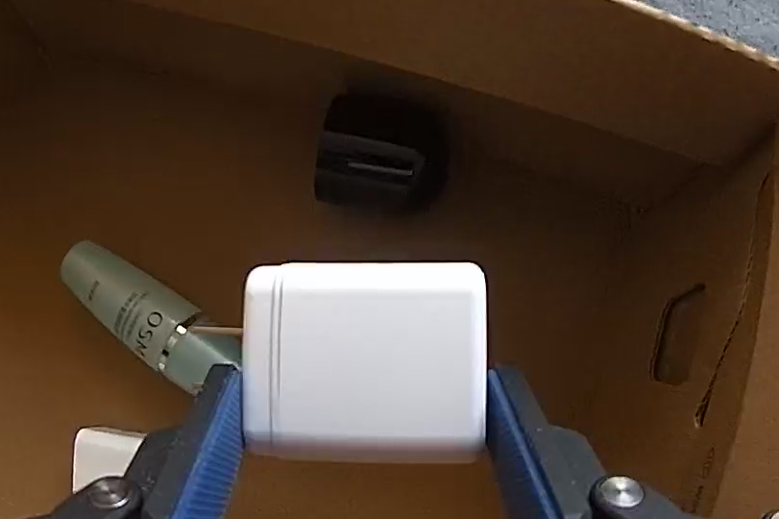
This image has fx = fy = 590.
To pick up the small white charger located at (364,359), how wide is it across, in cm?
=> 4.9 centimetres.
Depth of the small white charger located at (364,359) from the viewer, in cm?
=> 11.4 centimetres.
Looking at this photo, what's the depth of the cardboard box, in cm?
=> 23.8 centimetres.
